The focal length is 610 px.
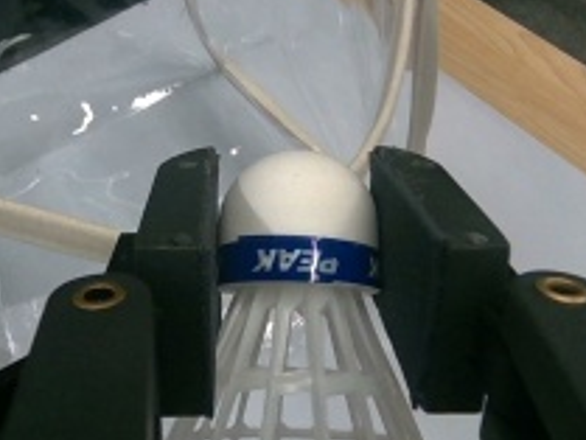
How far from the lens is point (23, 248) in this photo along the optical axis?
370mm

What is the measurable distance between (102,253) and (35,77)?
1.181ft

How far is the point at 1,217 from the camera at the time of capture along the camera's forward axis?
0.135 meters

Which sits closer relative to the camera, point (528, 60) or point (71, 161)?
point (71, 161)

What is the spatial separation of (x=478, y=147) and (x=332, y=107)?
9.8 cm

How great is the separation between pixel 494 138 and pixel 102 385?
0.381 metres

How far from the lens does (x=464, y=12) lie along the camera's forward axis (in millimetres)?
503

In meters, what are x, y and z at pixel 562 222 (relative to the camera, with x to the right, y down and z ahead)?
(0.157, 0.002, 0.369)

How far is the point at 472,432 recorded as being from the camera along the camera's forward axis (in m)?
0.307

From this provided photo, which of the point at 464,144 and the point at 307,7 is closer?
the point at 464,144

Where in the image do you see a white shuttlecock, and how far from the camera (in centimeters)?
(301, 298), 9.6 centimeters

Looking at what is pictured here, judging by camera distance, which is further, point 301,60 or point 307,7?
point 307,7

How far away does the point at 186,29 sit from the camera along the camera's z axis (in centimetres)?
46.6

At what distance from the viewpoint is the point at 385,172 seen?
4.14 inches

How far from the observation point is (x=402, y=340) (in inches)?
3.68

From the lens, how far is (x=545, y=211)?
37.3 centimetres

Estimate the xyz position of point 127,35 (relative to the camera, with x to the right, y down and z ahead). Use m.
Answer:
(-0.129, -0.144, 0.464)

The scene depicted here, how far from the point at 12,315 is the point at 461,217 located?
0.325 meters
